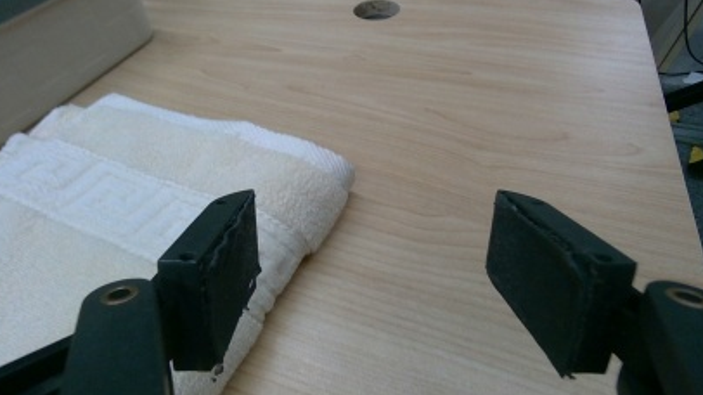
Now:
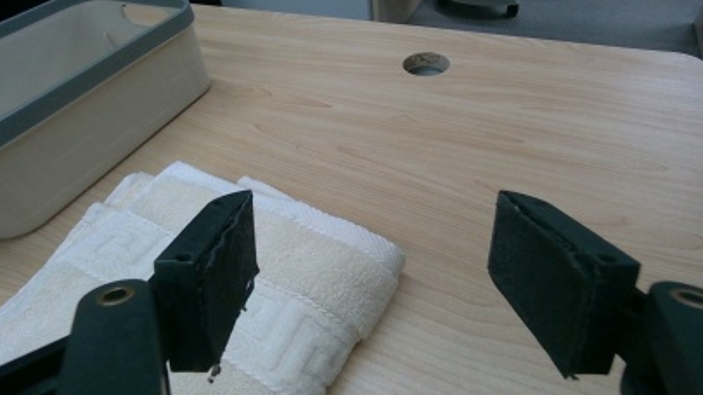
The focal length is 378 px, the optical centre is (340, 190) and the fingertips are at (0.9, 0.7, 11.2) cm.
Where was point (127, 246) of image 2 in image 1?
[54, 172]
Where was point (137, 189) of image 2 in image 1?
[67, 120]
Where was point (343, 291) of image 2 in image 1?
[289, 198]
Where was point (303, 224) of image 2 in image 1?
[248, 140]
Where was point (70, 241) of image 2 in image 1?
out of view
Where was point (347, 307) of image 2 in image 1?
[293, 213]
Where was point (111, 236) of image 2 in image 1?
[36, 163]
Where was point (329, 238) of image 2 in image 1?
[274, 151]
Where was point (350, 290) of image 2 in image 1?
[297, 197]
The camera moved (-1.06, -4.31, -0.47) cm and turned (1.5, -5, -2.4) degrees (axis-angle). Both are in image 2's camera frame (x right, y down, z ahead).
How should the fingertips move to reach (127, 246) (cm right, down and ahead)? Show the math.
Match in image 1: (54, 172)
Lens distortion: small
With the camera's turn undone = (54, 172) rotated by (-1.5, 5, 2.4) degrees = (104, 172)
Disparity in y = 172 - 246 = -74 px
Pixels from centre = 172 - 190 = -18 px
Depth = (focal length * move down - pixels from centre * move ahead) / disparity = (378 * (-4.31) - (-18) * (-0.47)) / (-74) = (-1629.18 - 8.46) / (-74) = -1637.64 / (-74) = 22.1 cm
Right of the camera = (x - centre x) * depth / focal length = (127 - 340) * 22.1 / 378 = -12.5 cm
Down from the camera = (y - centre y) * depth / focal length = (246 - 190) * 22.1 / 378 = 3.3 cm
From the fingertips = (right, down, depth) - fingertips = (-12.5, 3.3, 22.1) - (0.9, 0.7, 11.2) = (-13.4, 2.6, 10.9) cm
Between the fingers? no
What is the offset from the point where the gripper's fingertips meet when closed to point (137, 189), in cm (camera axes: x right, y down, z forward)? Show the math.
Match in image 1: (67, 120)
Lens distortion: small
With the camera's turn undone = (67, 120) rotated by (-1.5, 5, 2.4) degrees = (118, 124)
Disparity in y = 124 - 189 = -65 px
Pixels from centre = 124 - 190 = -66 px
Depth = (focal length * move down - pixels from centre * move ahead) / disparity = (378 * (-4.31) - (-66) * (-0.47)) / (-65) = (-1629.18 - 31.02) / (-65) = -1660.2 / (-65) = 25.5 cm
Right of the camera = (x - centre x) * depth / focal length = (137 - 340) * 25.5 / 378 = -13.7 cm
Down from the camera = (y - centre y) * depth / focal length = (189 - 190) * 25.5 / 378 = -0.1 cm
From the fingertips = (right, down, depth) - fingertips = (-13.7, -0.1, 25.5) - (0.9, 0.7, 11.2) = (-14.6, -0.8, 14.3) cm
Between the fingers? no
